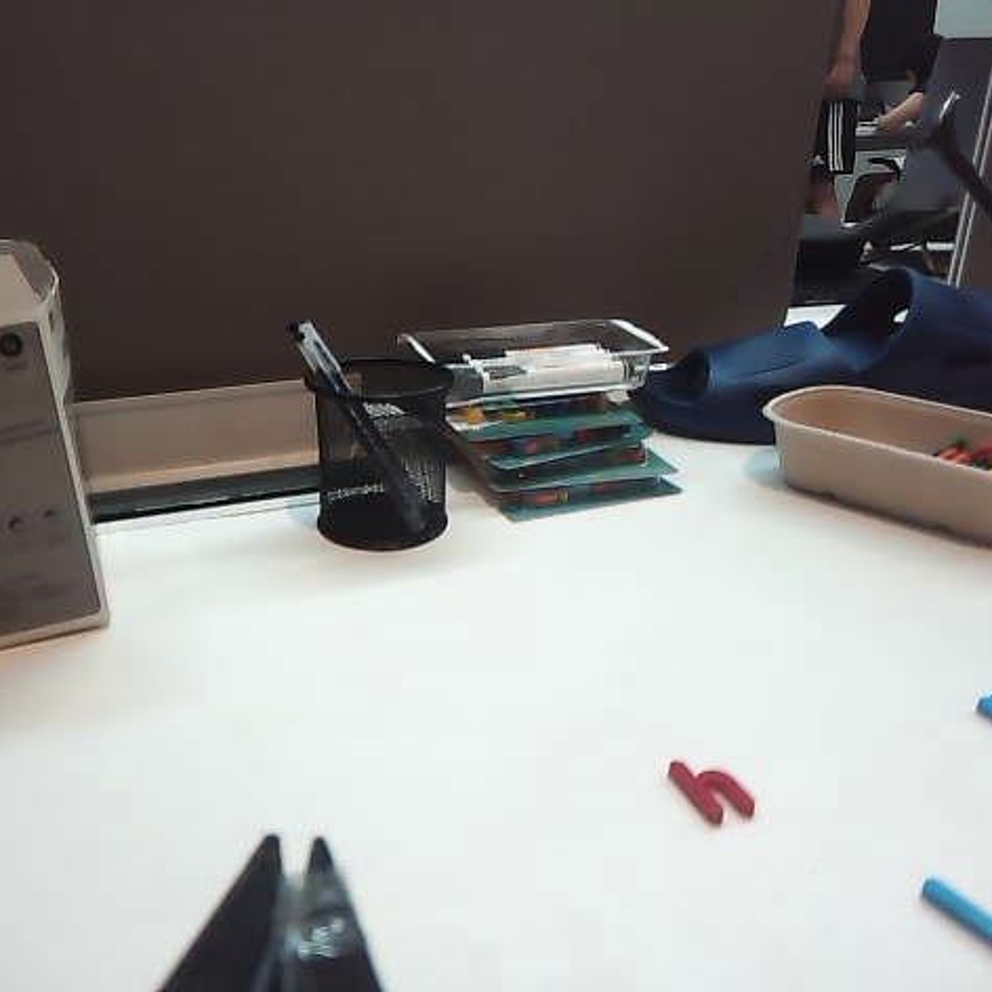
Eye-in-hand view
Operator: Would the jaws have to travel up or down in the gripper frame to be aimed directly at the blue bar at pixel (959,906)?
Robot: down
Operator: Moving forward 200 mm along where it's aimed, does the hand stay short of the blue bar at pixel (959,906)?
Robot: no
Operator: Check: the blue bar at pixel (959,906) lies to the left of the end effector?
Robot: no
